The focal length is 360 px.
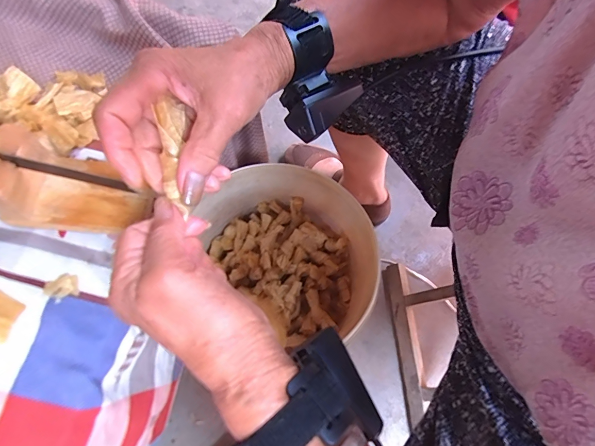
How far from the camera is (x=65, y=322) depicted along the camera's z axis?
0.937ft

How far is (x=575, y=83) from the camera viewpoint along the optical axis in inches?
6.98

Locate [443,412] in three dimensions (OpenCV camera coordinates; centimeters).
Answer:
(11.7, 15.3, 28.6)

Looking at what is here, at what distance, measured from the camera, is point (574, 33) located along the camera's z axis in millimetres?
168

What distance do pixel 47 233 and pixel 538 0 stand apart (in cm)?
40.8

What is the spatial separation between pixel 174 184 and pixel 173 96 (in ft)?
0.178

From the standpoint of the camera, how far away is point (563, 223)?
0.590 ft

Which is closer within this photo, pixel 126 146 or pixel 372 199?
pixel 126 146

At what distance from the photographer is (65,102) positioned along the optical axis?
1.169 ft

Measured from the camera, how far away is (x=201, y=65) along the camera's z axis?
22.3 centimetres

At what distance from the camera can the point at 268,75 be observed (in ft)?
0.806

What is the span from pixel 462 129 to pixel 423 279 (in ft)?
1.313

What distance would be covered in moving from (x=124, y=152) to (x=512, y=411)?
32.5 centimetres

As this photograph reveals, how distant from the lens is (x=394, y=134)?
399 mm

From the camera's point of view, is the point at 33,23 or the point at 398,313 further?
the point at 398,313

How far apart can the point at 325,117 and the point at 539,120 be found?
14.6cm

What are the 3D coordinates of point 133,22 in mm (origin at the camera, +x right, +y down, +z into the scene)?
(-171, -209, 371)

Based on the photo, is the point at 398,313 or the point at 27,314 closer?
the point at 27,314

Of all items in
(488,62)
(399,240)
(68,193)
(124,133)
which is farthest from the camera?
(399,240)

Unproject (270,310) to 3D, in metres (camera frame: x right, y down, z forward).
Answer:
(-0.038, 0.124, 0.503)

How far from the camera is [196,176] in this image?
22.1 cm

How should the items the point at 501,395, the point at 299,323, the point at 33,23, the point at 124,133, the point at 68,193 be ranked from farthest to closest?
the point at 299,323 > the point at 33,23 > the point at 68,193 > the point at 501,395 > the point at 124,133

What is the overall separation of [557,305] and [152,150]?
0.794 feet
